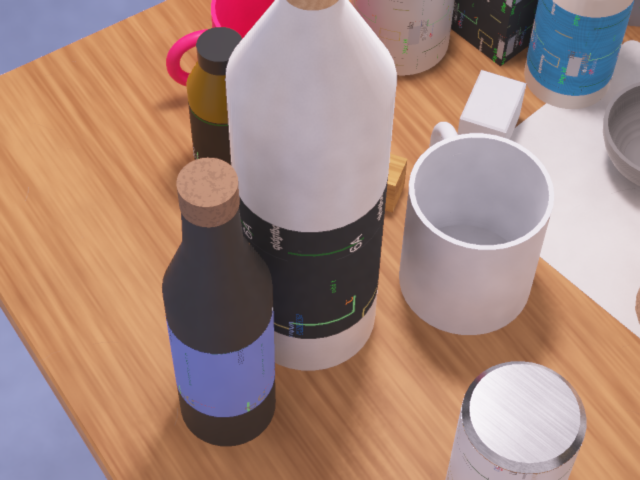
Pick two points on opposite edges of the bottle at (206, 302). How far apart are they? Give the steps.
True size ≈ 5.8 cm
Edge pixels: (164, 304), (272, 300)
Size in the image = √((272 − 164)² + (304 − 300)²) = 108 px
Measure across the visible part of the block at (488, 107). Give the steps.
True size ≈ 3.8 cm
Edge pixels: (467, 101), (518, 116)
Size in the image = √((518 − 467)² + (116 − 101)²) = 53 px
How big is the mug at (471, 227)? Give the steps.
True size ≈ 13.1 cm
Edge pixels: (444, 330), (496, 136)
Size in the image = √((496 − 444)² + (330 − 136)²) = 201 px
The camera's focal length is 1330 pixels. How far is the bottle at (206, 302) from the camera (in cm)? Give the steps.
Distance = focal length × true size ÷ size in the image = 1330 × 5.8 ÷ 108 = 71.4 cm
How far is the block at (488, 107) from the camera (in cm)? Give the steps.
Distance = focal length × true size ÷ size in the image = 1330 × 3.8 ÷ 53 = 95.4 cm
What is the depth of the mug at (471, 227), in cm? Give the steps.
Distance = focal length × true size ÷ size in the image = 1330 × 13.1 ÷ 201 = 86.7 cm
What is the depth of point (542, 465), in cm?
68.2
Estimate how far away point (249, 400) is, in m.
0.777
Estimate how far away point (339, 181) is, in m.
0.688
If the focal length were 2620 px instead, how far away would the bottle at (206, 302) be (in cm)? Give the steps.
Distance = focal length × true size ÷ size in the image = 2620 × 5.8 ÷ 108 = 140.7 cm
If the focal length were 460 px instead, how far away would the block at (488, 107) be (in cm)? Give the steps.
Distance = focal length × true size ÷ size in the image = 460 × 3.8 ÷ 53 = 33.0 cm
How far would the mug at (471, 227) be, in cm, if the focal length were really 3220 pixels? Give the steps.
Distance = focal length × true size ÷ size in the image = 3220 × 13.1 ÷ 201 = 209.9 cm
